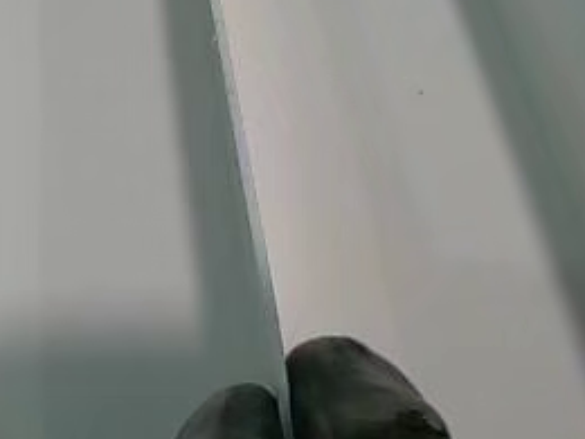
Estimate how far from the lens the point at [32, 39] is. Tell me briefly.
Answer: About 17.3 cm from the camera.
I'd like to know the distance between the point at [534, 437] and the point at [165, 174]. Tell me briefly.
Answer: Estimated: 7.0 cm.
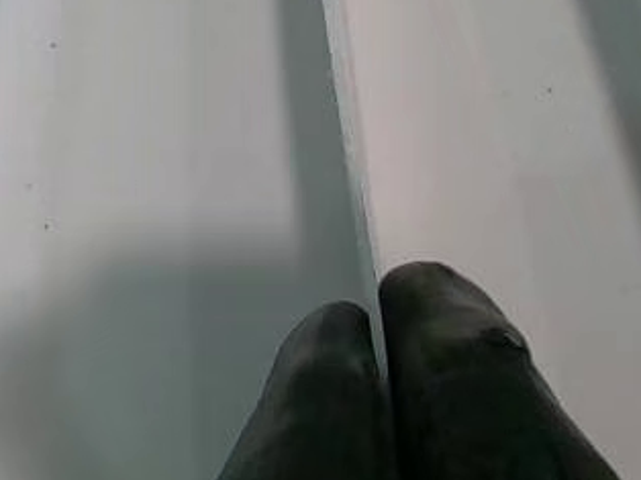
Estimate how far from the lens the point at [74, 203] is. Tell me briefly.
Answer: About 16.1 cm from the camera.
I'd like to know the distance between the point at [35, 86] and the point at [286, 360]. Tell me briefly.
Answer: Estimated: 10.2 cm.
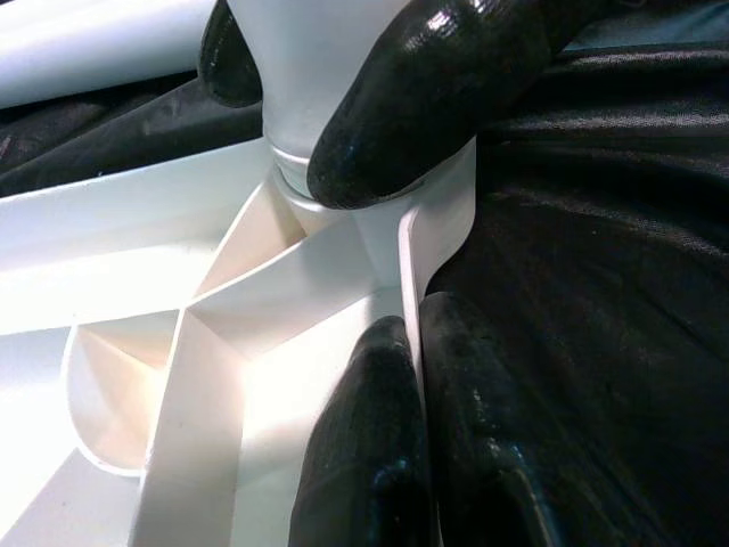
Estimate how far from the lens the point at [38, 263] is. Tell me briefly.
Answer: About 19.9 cm from the camera.
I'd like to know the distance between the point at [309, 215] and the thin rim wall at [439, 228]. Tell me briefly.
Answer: Estimated: 3.5 cm.
